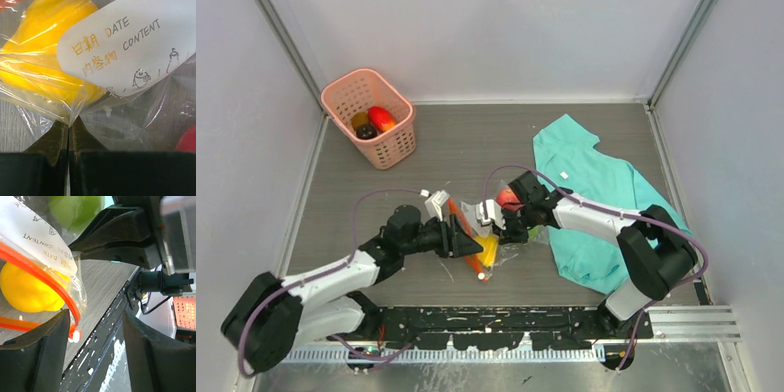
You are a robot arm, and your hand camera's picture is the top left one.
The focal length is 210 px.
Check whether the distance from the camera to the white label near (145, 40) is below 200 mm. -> Yep.
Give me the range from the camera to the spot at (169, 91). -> 192 mm.
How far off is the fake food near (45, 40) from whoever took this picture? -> 120 mm.
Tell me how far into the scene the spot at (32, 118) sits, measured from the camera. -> 184 mm.
